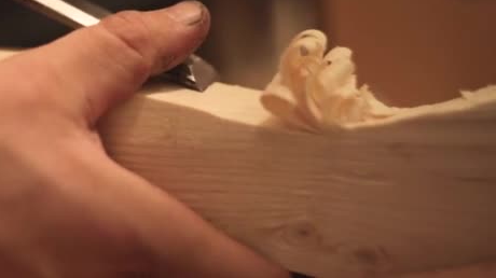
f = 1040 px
Question: Could a parallel gripper set to 2 centimetres close around the curled wood shaving @ <319, 87>?
Answer: no

Question: What's the camera's distance to the curled wood shaving @ <319, 87>? Tell me briefly.
Answer: About 39.7 centimetres.

